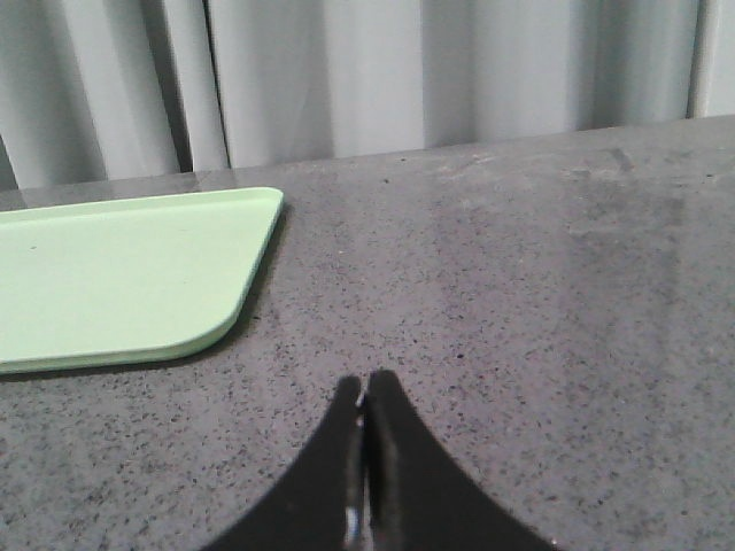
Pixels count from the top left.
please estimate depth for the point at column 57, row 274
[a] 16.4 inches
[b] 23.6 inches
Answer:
a
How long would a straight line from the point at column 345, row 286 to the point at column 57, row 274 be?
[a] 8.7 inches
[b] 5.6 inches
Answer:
a
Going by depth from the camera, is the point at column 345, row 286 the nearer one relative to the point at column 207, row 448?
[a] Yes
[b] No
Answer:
b
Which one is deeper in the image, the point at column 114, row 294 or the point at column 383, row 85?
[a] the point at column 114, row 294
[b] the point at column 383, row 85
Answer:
b
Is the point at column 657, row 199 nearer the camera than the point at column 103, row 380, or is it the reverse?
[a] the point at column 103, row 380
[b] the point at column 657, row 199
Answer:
a
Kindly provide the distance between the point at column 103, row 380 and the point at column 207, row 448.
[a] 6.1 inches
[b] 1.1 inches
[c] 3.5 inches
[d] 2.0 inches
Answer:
c
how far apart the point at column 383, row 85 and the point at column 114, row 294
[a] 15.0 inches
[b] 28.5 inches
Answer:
a
